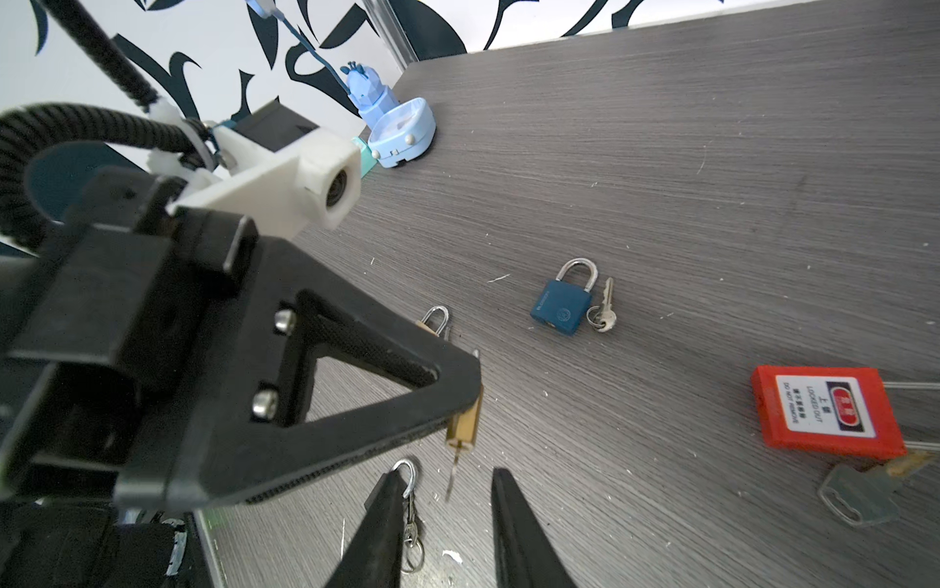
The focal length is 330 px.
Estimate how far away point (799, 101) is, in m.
0.262
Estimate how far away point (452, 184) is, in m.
0.424
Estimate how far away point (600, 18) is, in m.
0.442
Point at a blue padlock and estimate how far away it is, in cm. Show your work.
Pixel: (559, 309)
Edges: (549, 282), (590, 305)
Apparent span = sqrt((590 - 549)^2 + (305 - 282)^2) = 47 px
True span ≈ 3.7 cm
Depth = focal length * true span / apparent span = 330 * 3.7 / 47 = 26.0 cm
